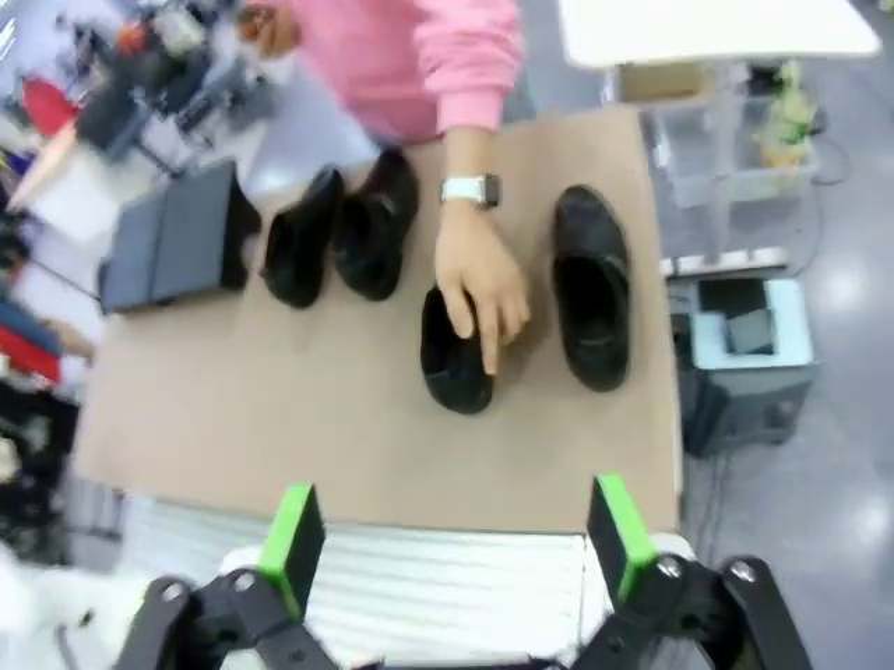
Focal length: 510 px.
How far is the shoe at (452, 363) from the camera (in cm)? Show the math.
True span ~ 14.8 cm
Endpoints: (427, 291), (471, 414)
Span in pixels = sqrt((471 - 427)**2 + (414 - 291)**2) = 131 px
Depth = focal length * true span / span in pixels = 510 * 14.8 / 131 = 57.6 cm
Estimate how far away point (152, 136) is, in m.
3.526
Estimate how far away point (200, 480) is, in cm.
73.7
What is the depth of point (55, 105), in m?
2.883
